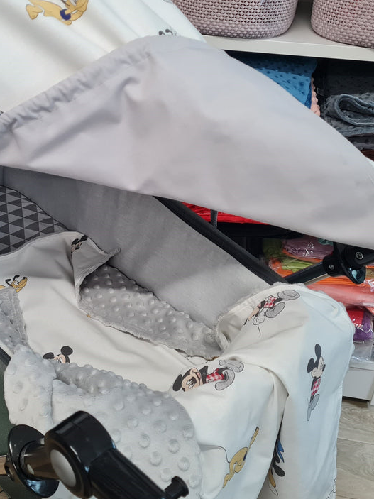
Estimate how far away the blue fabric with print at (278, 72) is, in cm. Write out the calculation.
Opposite edges: (230, 52), (310, 106)
Physical size ≈ 19.5 cm
Size in the image = √((310 - 230)² + (106 - 52)²) = 97 px
Focal length ≈ 610 px
Depth = focal length × physical size / size in the image = 610 × 19.5 / 97 = 122.6 cm
